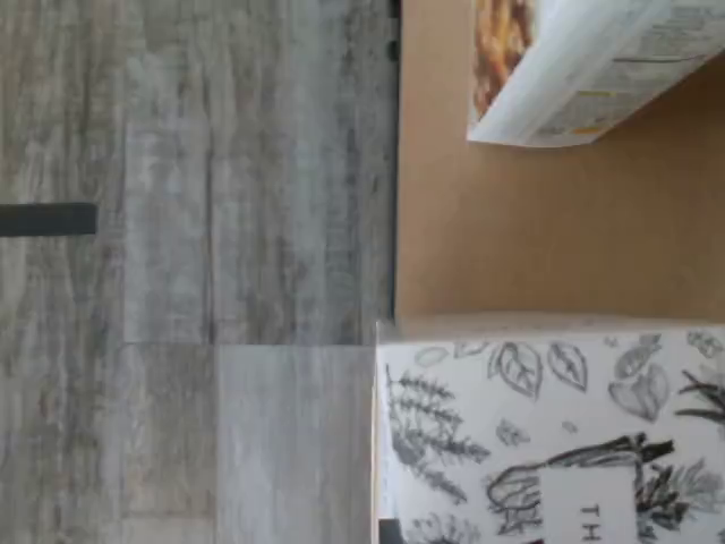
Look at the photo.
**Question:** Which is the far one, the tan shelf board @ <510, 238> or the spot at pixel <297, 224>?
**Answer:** The spot at pixel <297, 224>.

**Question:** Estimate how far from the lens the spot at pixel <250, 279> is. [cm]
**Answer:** 39.1 cm.

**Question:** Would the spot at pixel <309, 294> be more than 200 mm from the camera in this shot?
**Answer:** Yes.

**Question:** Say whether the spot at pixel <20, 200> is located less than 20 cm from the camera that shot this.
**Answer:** No.

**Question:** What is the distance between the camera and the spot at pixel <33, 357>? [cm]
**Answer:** 38.9 cm.

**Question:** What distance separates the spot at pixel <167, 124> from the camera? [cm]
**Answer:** 39.2 cm.

